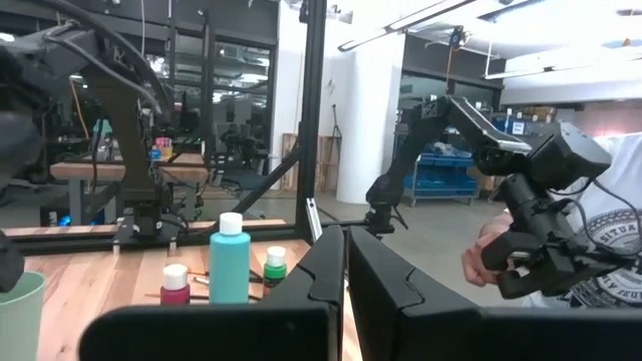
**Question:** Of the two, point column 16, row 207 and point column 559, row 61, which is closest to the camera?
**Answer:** Point column 16, row 207

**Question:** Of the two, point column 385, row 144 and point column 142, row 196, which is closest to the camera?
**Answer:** Point column 142, row 196

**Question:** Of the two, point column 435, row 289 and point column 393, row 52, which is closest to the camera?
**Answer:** Point column 435, row 289

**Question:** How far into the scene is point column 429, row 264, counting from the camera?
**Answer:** 2.75 m

